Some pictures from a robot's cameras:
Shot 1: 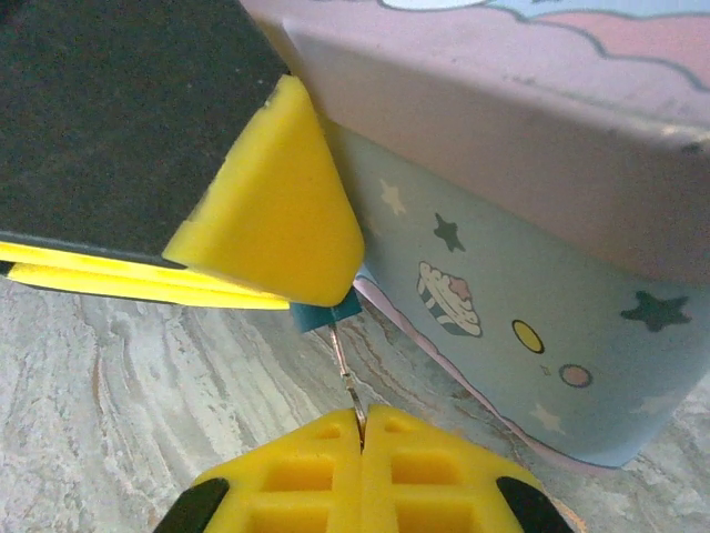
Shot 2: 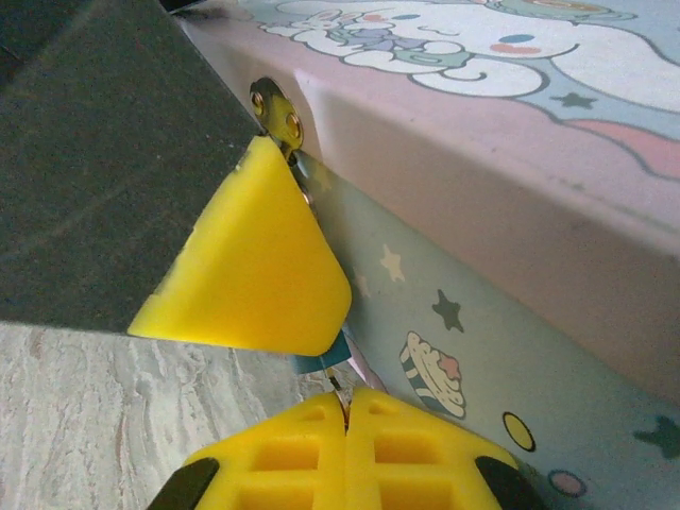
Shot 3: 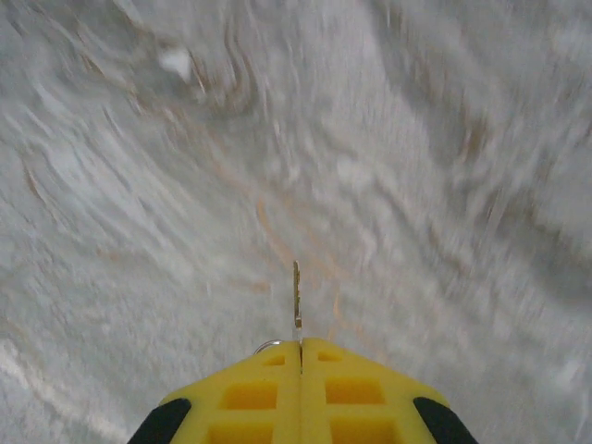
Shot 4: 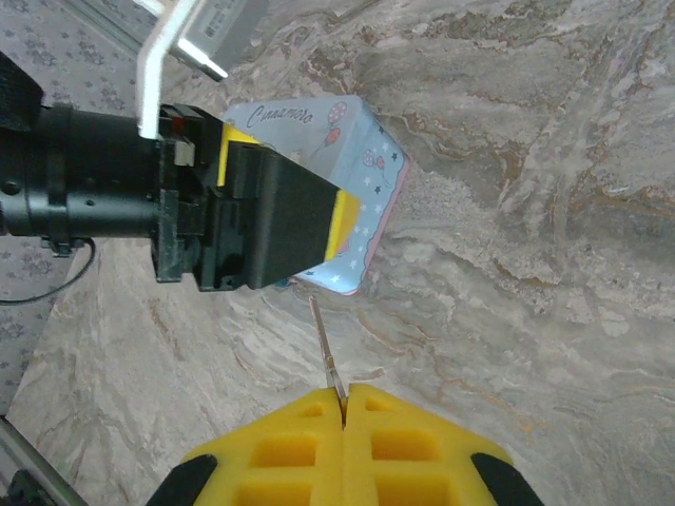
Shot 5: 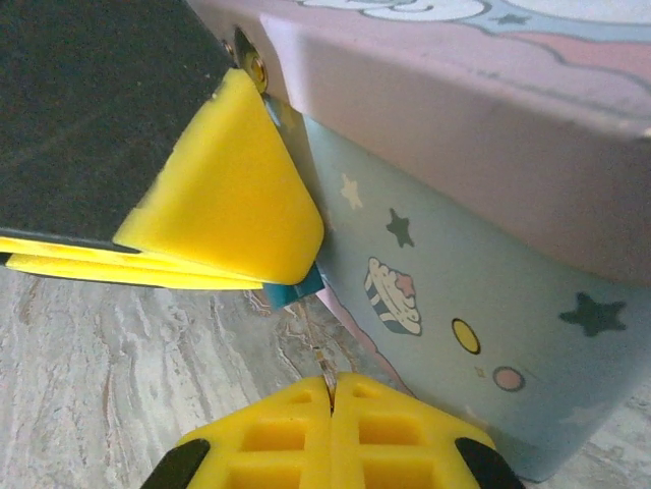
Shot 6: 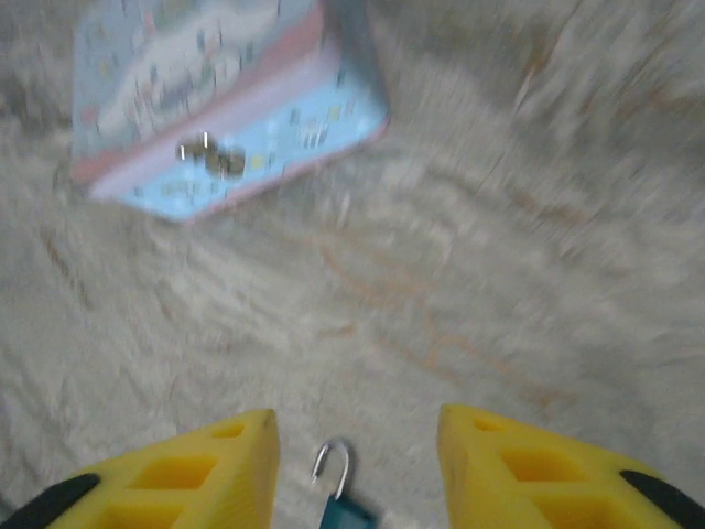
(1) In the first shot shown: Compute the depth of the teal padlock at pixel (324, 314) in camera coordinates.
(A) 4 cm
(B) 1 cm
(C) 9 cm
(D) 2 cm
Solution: (C)
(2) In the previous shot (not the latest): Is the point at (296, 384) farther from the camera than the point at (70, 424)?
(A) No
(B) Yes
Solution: (A)
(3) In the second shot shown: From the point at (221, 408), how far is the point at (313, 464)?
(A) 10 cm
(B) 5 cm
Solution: (A)
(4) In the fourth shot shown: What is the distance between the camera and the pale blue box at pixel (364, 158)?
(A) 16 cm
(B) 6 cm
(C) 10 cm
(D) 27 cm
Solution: (D)
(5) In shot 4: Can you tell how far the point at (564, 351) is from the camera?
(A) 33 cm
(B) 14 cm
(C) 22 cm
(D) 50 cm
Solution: (C)
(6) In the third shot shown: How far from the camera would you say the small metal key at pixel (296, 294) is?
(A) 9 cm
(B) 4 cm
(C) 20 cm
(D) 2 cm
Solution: (C)
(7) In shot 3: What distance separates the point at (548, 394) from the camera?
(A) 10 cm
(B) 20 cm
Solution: (B)
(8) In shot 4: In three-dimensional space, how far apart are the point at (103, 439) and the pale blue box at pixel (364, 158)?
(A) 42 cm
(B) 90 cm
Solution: (A)
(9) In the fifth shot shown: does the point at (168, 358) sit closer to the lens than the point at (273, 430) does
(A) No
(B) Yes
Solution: (A)
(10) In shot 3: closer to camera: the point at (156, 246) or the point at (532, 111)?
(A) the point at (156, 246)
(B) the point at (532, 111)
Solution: (A)
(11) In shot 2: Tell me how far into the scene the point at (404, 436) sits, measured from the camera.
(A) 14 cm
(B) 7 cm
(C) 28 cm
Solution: (B)
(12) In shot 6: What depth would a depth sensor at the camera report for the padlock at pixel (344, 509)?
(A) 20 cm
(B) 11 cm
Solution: (A)
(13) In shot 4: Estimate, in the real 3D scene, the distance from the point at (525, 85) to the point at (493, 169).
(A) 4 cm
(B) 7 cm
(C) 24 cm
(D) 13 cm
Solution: (B)
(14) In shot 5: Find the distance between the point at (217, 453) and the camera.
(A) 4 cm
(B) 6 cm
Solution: (B)
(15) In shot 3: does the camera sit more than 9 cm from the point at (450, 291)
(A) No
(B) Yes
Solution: (B)
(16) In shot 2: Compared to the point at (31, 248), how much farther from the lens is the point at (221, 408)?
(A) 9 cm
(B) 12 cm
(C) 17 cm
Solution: (B)
